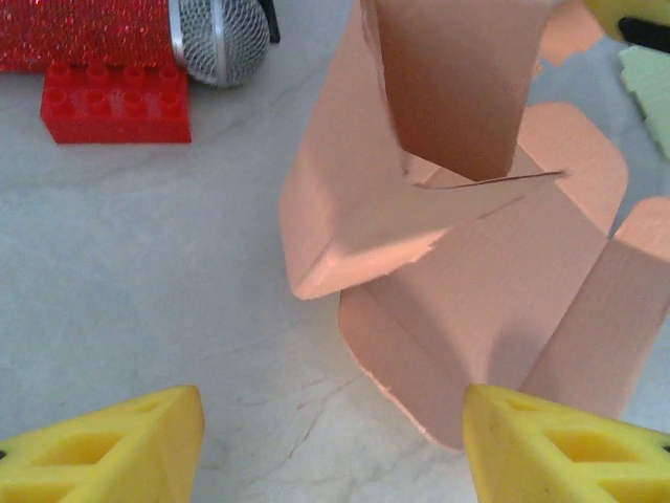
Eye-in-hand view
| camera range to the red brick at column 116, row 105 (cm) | 19 |
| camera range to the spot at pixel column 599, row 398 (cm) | 20 |
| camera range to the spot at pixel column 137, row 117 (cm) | 19 |
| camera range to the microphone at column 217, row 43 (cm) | 19 |
